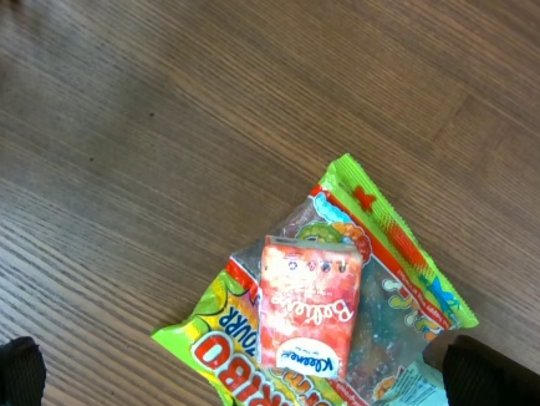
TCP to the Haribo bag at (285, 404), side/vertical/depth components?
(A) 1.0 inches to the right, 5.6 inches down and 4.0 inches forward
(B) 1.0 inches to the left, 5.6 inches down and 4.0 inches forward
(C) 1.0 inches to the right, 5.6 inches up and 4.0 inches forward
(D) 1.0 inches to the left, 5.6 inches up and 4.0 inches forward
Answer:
A
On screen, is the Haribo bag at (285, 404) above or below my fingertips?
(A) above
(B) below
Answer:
B
